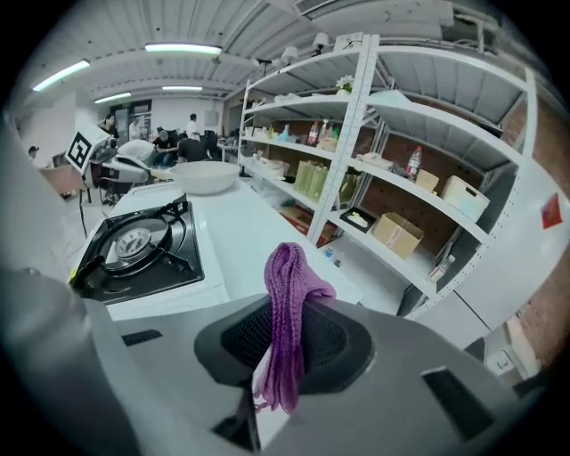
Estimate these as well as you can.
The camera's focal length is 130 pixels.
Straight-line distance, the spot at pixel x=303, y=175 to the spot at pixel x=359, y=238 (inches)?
About 27.7 inches apart.
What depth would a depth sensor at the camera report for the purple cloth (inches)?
3.6 inches from the camera.
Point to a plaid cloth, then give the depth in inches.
I don't see the plaid cloth anywhere in the frame.
